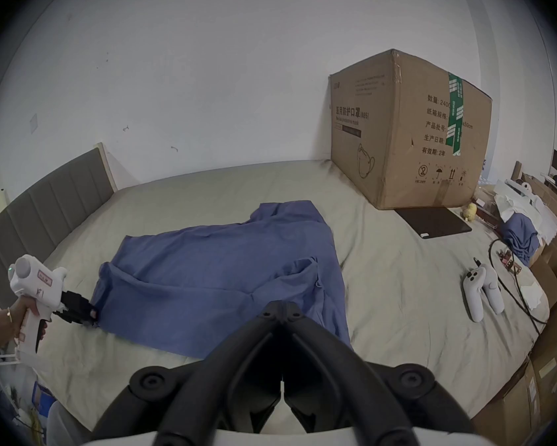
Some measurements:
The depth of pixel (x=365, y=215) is 522 mm.
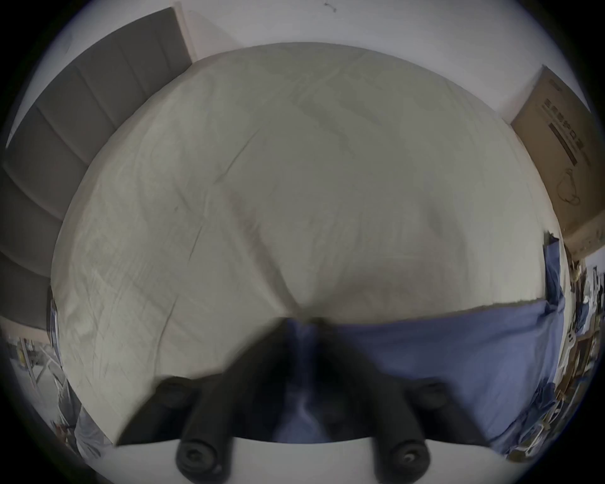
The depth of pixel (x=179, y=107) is 206 mm.
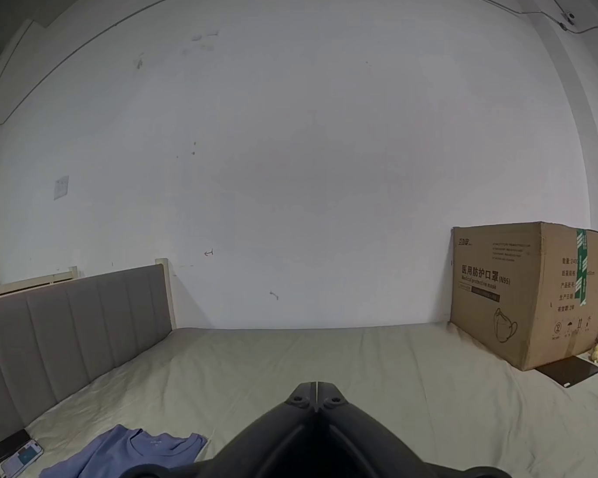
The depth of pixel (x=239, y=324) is 1193 mm.
